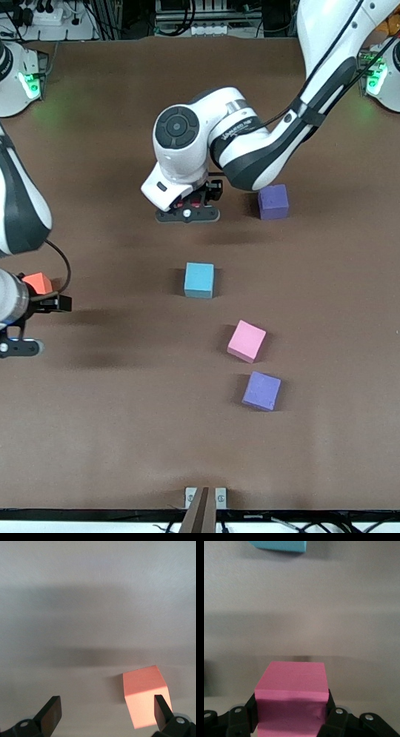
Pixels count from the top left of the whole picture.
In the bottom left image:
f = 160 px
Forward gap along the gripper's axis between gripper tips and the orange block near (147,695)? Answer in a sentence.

The approach depth from the fingertips to the orange block near (147,695) is about 0.047 meters.

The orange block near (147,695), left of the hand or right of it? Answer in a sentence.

To grasp the orange block near (147,695), the jaws have to slide right.

